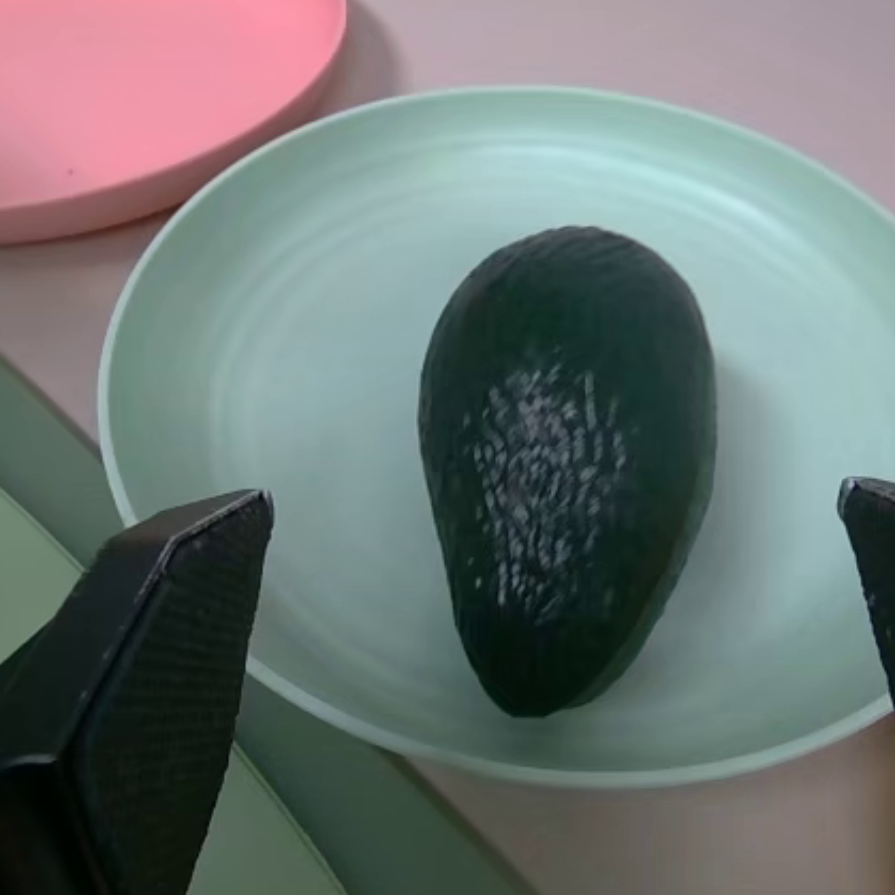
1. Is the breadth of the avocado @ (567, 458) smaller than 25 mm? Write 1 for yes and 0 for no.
0
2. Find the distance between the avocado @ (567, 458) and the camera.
Approximately 14.0 cm
